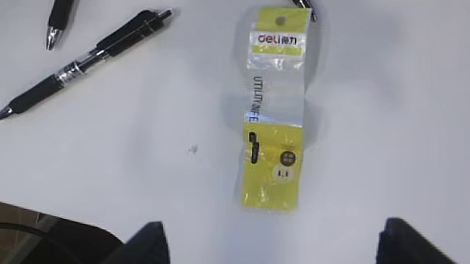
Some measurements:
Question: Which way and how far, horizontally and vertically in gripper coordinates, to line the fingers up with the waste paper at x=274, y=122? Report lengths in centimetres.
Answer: Shift 0.7 cm right and 4.3 cm down.

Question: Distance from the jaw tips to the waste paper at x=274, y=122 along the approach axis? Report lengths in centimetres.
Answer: It's 17.9 cm.

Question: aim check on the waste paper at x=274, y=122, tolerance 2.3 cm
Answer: no

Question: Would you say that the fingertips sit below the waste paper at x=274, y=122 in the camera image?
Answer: Yes.

